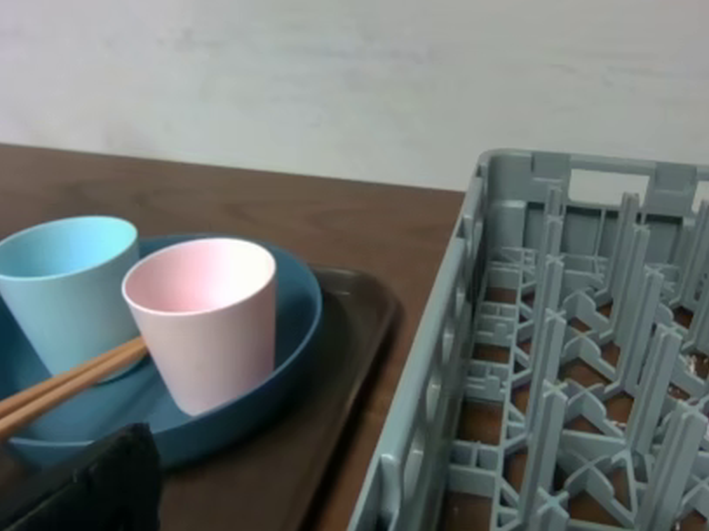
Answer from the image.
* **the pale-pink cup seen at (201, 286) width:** 2.7 inches
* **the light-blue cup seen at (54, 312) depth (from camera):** 11.6 inches
